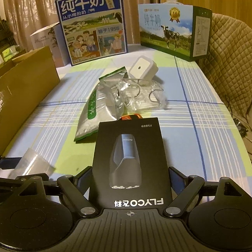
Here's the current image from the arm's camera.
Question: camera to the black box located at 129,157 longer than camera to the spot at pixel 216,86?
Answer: no

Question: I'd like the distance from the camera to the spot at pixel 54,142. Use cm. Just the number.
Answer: 24.0

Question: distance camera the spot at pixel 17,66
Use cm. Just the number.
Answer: 24.3

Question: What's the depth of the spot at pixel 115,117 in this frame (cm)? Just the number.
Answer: 21.5

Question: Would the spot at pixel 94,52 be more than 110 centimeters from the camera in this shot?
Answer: no

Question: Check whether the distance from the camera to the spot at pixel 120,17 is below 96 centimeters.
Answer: yes

